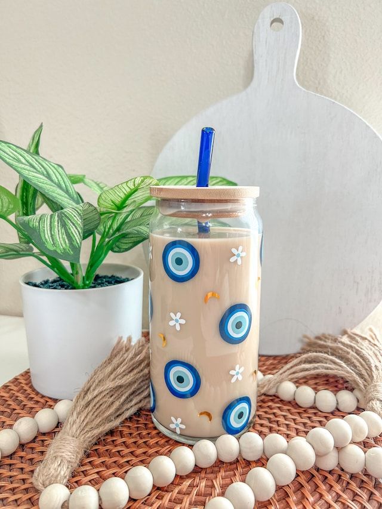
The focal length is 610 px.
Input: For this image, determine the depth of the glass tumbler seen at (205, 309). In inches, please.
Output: The z-distance from the camera to the glass tumbler seen at (205, 309) is 14.0 inches.
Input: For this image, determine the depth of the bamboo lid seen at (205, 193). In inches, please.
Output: The z-distance from the camera to the bamboo lid seen at (205, 193) is 13.2 inches.
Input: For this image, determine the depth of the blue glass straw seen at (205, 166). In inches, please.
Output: The z-distance from the camera to the blue glass straw seen at (205, 166) is 14.2 inches.
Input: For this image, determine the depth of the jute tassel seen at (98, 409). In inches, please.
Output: The z-distance from the camera to the jute tassel seen at (98, 409) is 15.1 inches.
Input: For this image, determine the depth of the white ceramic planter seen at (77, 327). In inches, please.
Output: The z-distance from the camera to the white ceramic planter seen at (77, 327) is 16.2 inches.
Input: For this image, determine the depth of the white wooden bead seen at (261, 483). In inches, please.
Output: The z-distance from the camera to the white wooden bead seen at (261, 483) is 13.0 inches.
